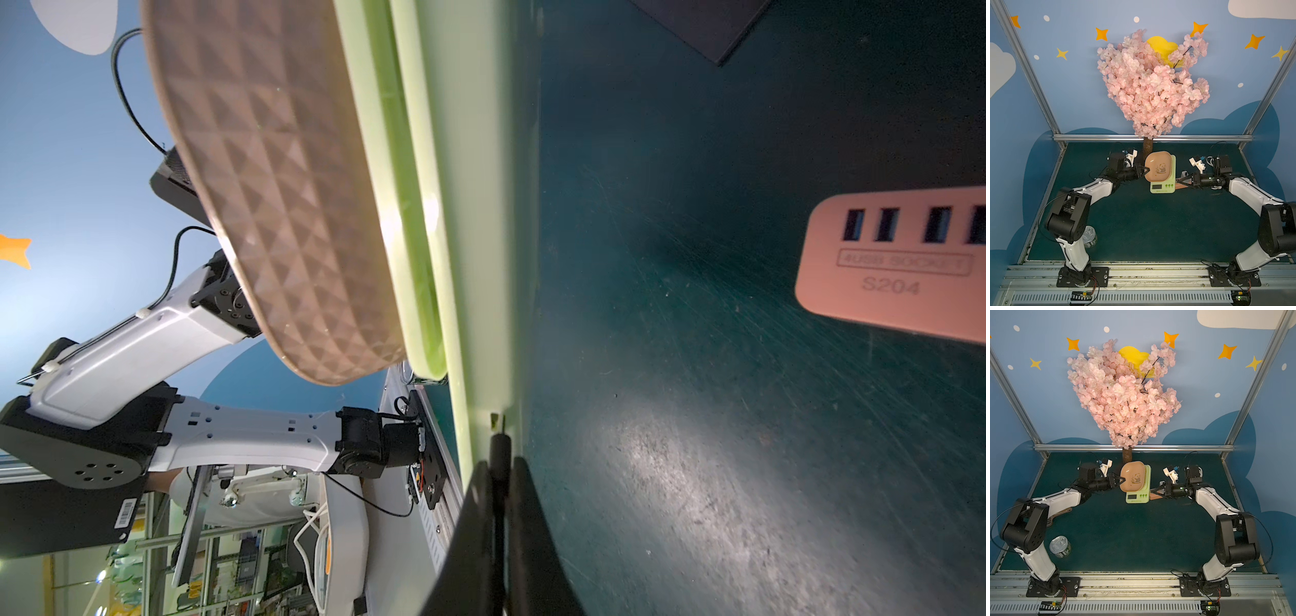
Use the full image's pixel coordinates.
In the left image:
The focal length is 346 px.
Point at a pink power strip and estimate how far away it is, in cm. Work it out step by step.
Pixel: (897, 277)
Opposite edges: (890, 191), (890, 329)
Size in pixels = 329 - 191 = 138 px
True size ≈ 5.0 cm
Depth = focal length × true size / size in pixels = 346 × 5.0 / 138 = 12.5 cm
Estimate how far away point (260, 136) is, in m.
0.074
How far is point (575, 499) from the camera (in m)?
0.290
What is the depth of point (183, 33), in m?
0.068
